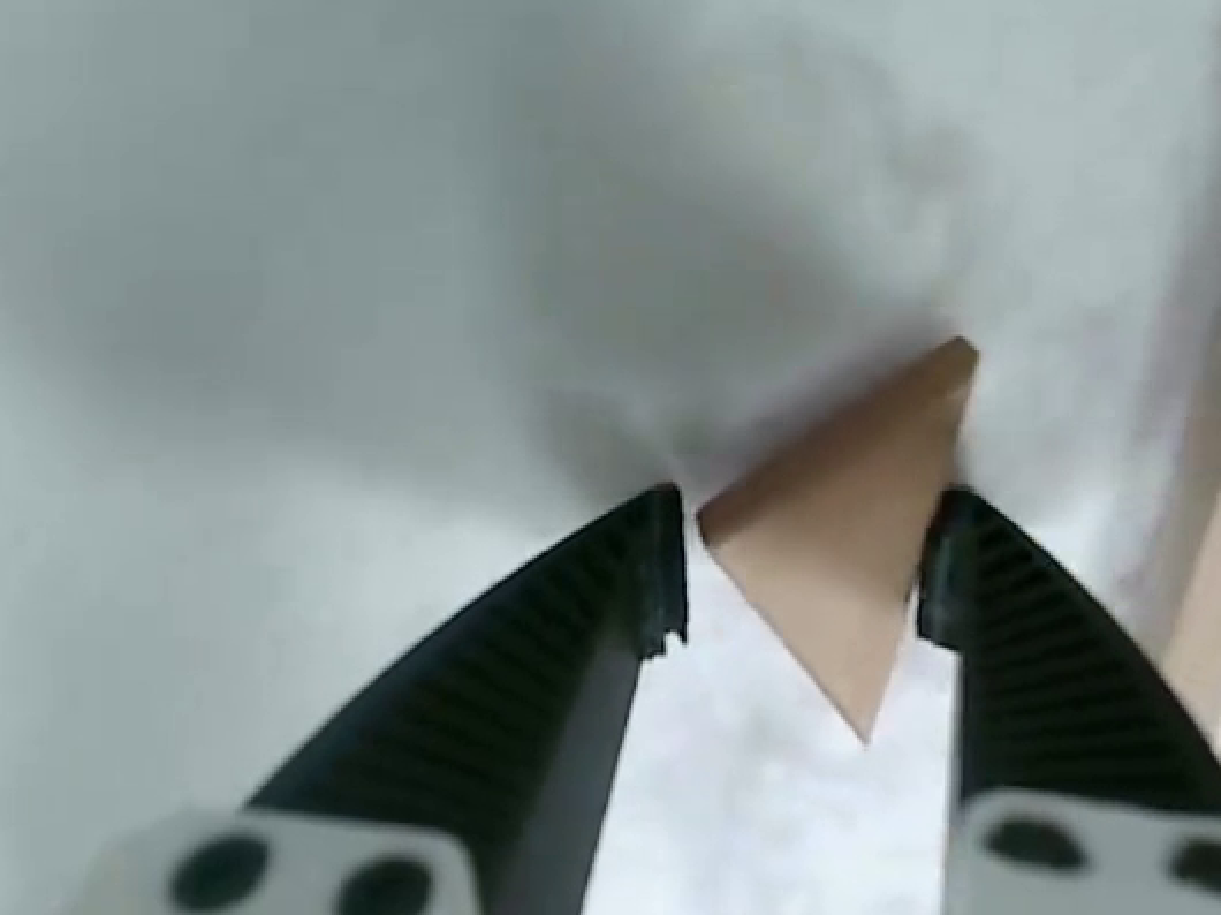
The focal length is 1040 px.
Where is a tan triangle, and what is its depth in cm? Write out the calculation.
Location: (848, 482)
Edges: (734, 482), (923, 544)
Apparent span = sqrt((923 - 734)**2 + (544 - 482)**2) = 199 px
Physical span ~ 2.4 cm
Depth = focal length * physical span / apparent span = 1040 * 2.4 / 199 = 12.5 cm
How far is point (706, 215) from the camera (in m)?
0.116
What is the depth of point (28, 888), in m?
0.154
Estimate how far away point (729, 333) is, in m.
0.121
